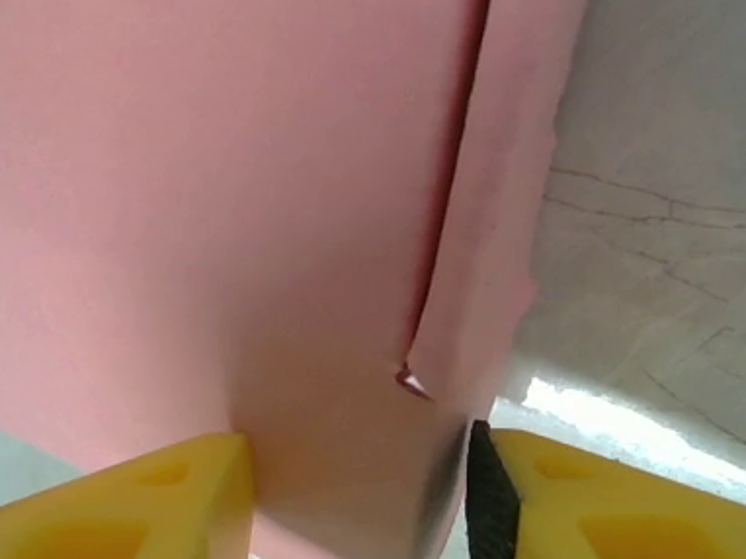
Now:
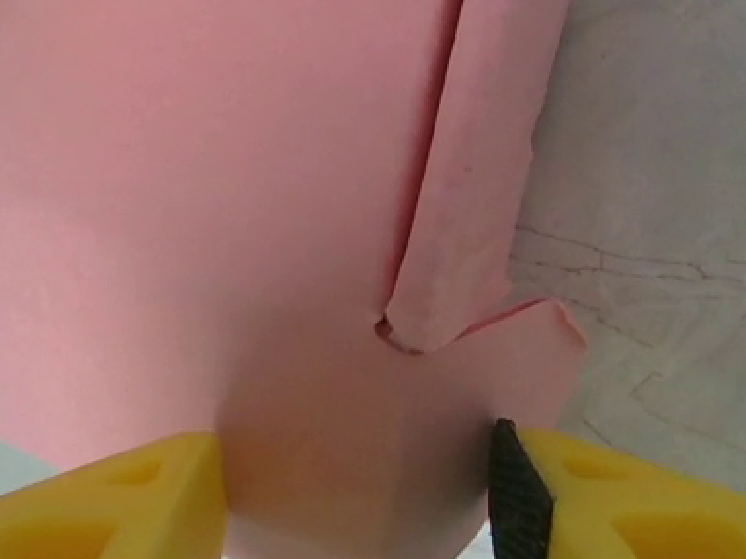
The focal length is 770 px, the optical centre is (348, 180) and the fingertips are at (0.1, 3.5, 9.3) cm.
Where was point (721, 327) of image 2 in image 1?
out of view
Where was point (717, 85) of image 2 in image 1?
out of view
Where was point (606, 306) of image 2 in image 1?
[675, 258]
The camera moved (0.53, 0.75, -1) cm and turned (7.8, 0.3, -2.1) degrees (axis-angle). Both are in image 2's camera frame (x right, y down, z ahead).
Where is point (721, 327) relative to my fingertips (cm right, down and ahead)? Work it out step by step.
In image 1: out of view, so can't triangulate
Depth by eye ≈ 10.0 cm
Right of the camera = (x − centre x) × depth ÷ focal length = (721 − 348) × 10.0 ÷ 770 = 4.8 cm
Down from the camera = (y − centre y) × depth ÷ focal length = (327 − 180) × 10.0 ÷ 770 = 1.9 cm
Offset = (right, down, depth) − fingertips = (4.8, 1.9, 10.0) − (0.1, 3.5, 9.3) = (4.7, -1.6, 0.7) cm
Between the fingers? maybe
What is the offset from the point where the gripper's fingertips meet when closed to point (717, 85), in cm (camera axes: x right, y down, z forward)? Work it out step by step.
In image 1: out of view, so can't triangulate
Depth by eye ≈ 9.9 cm
Right of the camera = (x − centre x) × depth ÷ focal length = (717 − 348) × 9.9 ÷ 770 = 4.7 cm
Down from the camera = (y − centre y) × depth ÷ focal length = (85 − 180) × 9.9 ÷ 770 = -1.2 cm
Offset = (right, down, depth) − fingertips = (4.7, -1.2, 9.9) − (0.1, 3.5, 9.3) = (4.6, -4.7, 0.6) cm
Between the fingers? no
